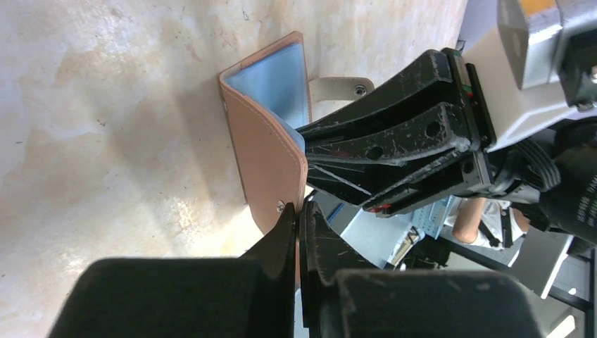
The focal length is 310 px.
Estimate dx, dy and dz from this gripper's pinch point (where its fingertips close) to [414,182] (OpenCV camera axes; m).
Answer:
(0.062, -0.012, 0.022)

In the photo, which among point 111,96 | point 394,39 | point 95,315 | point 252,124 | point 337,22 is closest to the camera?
point 95,315

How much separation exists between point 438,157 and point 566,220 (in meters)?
0.087

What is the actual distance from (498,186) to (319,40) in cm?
15.9

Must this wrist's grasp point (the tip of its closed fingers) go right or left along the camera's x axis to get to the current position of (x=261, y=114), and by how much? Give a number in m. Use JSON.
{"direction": "left", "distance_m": 0.019}

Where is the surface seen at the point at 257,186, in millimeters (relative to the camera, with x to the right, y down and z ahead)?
(-28, 11, 182)

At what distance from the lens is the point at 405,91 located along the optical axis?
16.2 centimetres

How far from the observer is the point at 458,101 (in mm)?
148

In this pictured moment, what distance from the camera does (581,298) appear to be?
3690mm

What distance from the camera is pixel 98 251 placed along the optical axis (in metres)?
0.143

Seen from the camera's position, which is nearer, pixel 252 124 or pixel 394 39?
pixel 252 124

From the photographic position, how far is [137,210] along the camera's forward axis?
153mm

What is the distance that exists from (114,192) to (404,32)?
35.6 cm

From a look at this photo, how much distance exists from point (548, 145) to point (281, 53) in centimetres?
18.0

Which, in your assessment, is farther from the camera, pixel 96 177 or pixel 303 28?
pixel 303 28

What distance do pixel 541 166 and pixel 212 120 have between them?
0.193 metres

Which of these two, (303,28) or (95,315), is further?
(303,28)

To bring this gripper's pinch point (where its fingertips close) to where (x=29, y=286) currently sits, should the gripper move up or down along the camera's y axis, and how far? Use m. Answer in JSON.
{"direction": "down", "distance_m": 0.029}

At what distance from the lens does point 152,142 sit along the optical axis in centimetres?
14.7

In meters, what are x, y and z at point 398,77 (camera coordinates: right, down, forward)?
(0.052, -0.051, 0.168)

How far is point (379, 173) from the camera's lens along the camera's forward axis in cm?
19.0

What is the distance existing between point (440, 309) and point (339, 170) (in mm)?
160

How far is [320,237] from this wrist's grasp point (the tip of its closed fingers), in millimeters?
48

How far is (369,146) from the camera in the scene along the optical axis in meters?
0.165

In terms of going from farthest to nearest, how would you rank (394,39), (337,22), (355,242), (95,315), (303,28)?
1. (355,242)
2. (394,39)
3. (337,22)
4. (303,28)
5. (95,315)

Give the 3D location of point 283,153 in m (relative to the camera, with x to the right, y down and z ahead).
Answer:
(-0.009, -0.007, 0.134)

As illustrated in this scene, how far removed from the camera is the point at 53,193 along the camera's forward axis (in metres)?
0.120
